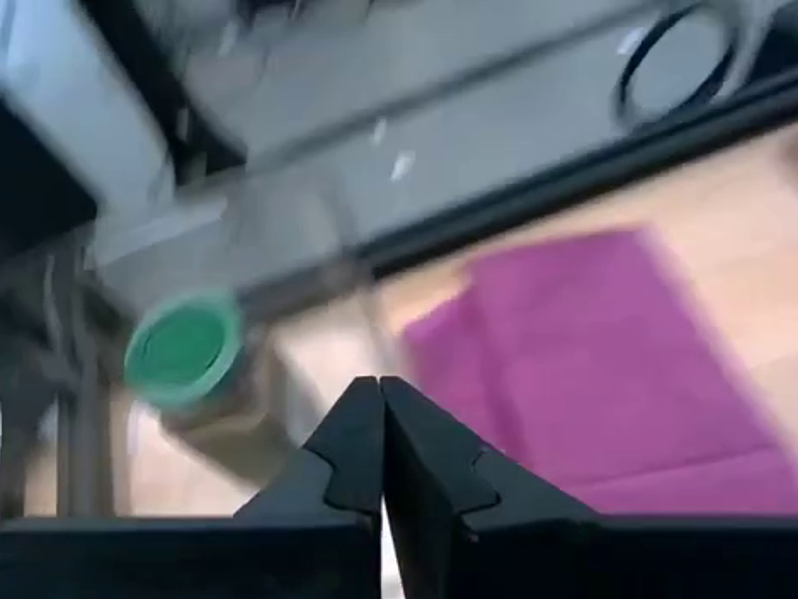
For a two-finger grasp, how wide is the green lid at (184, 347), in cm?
~4.6 cm

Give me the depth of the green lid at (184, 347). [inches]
~7.7 in

